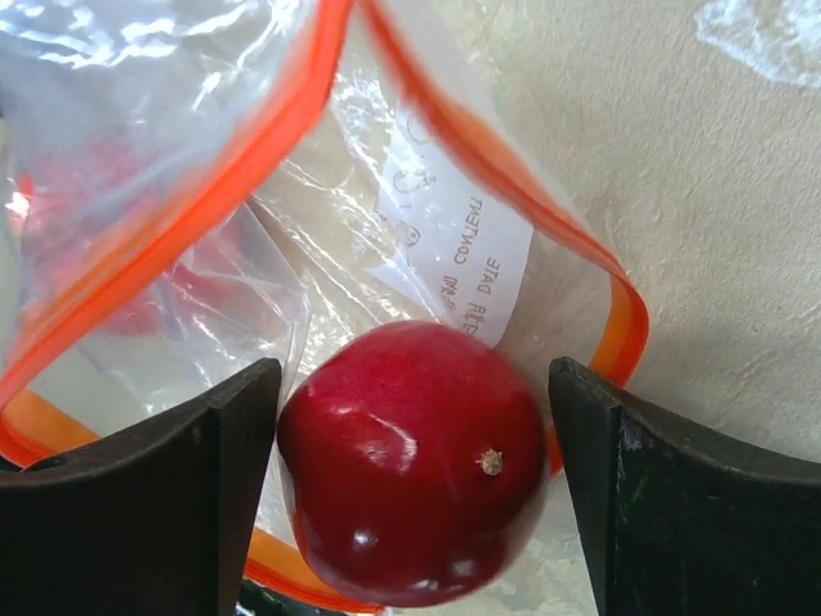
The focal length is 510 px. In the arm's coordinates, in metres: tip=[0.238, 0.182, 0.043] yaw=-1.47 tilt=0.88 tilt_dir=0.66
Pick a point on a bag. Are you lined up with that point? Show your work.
Bag: at (400, 208)
Where the gripper would land if it went straight down: (415, 368)
Error right in the picture ≈ -0.023 m
Error up in the picture ≈ 0.047 m
Picture right, in the arm's axes = (cos(yaw), sin(yaw)) = (cos(-1.47), sin(-1.47)) = (0.101, -0.995)
Picture up, in the arm's axes = (-sin(yaw), cos(yaw)) = (0.995, 0.101)
Move = error right × picture right + error up × picture up = -0.023 × (0.101, -0.995) + 0.047 × (0.995, 0.101) = (0.044, 0.028) m
New position = tip + move = (0.238, 0.182) + (0.044, 0.028) = (0.282, 0.210) m
Distance to move = √(0.044² + 0.028²) = 0.052 m
Lined up (within 0.02 m)? 0.052 ≥ 0.02, so no
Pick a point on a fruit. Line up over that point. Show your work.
Fruit: at (414, 456)
Where the gripper would land if it went straight down: (415, 368)
Error right in the picture ≈ 0.024 m
Error up in the picture ≈ -0.006 m
Picture right, in the arm's axes = (cos(yaw), sin(yaw)) = (cos(-1.47), sin(-1.47)) = (0.101, -0.995)
Picture up, in the arm's axes = (-sin(yaw), cos(yaw)) = (0.995, 0.101)
Move = error right × picture right + error up × picture up = 0.024 × (0.101, -0.995) + (-0.006) × (0.995, 0.101) = (-0.004, -0.024) m
New position = tip + move = (0.238, 0.182) + (-0.004, -0.024) = (0.234, 0.158) m
Distance to move = √((-0.004)² + (-0.024)²) = 0.024 m
Lined up before the move (within 0.02 m)? 0.024 ≥ 0.02, so no
